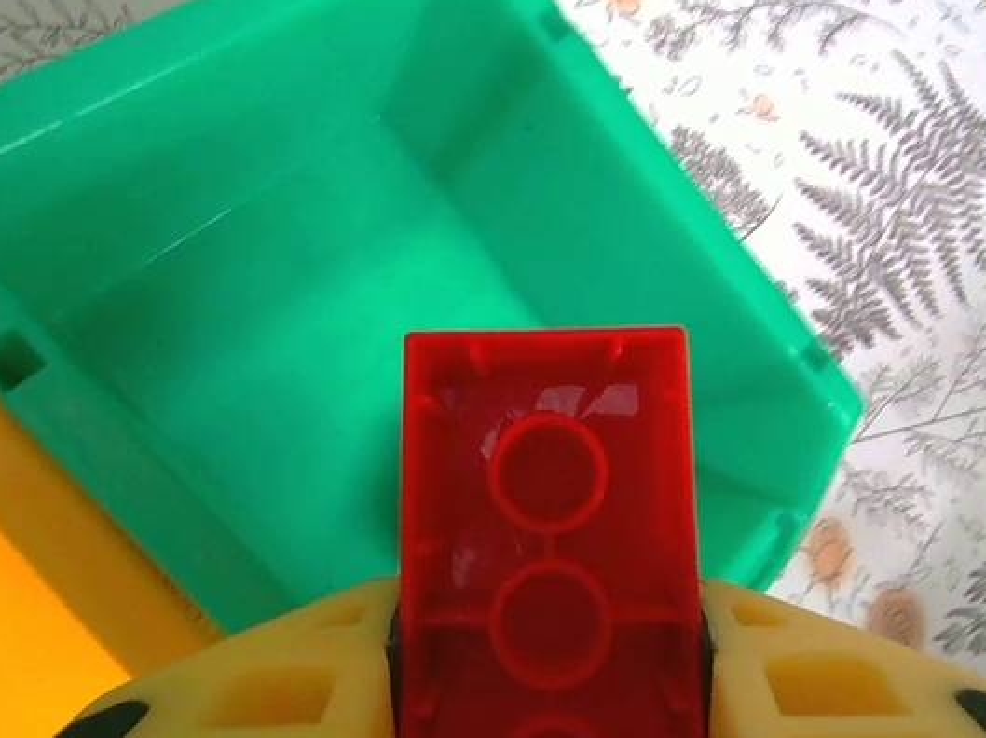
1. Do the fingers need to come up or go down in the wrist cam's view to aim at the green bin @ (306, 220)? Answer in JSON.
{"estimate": "up"}
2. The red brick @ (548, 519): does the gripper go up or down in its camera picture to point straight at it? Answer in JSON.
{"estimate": "up"}
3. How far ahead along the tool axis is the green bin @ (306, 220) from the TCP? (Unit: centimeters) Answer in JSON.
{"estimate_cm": 12.2}
